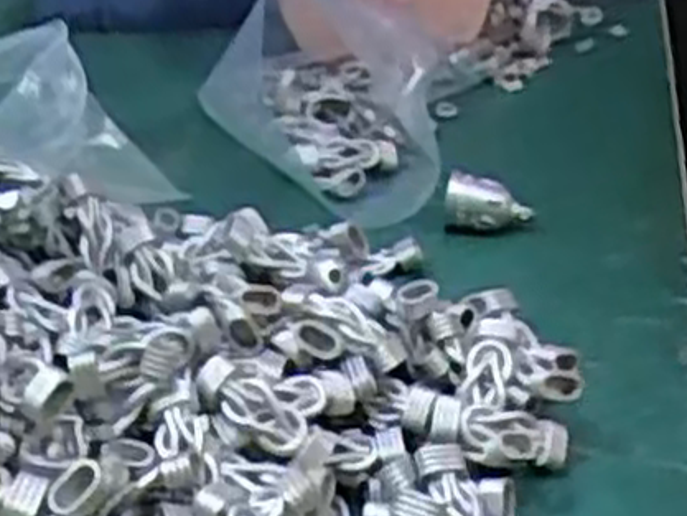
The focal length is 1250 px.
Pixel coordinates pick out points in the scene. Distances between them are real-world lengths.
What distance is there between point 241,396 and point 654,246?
21.7 cm

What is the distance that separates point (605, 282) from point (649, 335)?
41mm

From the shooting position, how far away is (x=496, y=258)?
51.6 centimetres

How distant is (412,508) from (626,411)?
111 millimetres

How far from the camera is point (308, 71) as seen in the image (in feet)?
2.143

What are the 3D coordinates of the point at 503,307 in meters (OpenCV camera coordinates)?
(0.059, 0.018, 0.462)

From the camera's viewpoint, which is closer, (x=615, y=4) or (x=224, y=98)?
(x=224, y=98)

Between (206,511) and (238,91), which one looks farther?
(238,91)

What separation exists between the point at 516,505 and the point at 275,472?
0.077 meters

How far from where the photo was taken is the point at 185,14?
0.775 m

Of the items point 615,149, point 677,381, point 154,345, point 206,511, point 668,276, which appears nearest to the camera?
point 206,511

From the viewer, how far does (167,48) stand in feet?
2.528

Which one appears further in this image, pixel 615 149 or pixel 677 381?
pixel 615 149

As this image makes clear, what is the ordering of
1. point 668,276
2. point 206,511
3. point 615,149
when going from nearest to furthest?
point 206,511
point 668,276
point 615,149

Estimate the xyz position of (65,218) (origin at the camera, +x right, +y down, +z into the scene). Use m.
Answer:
(-0.100, -0.014, 0.452)

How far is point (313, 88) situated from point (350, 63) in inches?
0.97

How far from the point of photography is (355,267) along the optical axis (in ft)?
1.516

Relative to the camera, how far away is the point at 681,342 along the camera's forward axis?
45.5 cm

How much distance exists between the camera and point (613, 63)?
664 millimetres

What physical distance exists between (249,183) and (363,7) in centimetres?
10.4

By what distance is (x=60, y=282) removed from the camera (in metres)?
0.431

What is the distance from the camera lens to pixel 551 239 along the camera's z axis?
1.722 ft

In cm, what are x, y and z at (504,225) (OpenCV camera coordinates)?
(6.9, -1.4, 53.1)
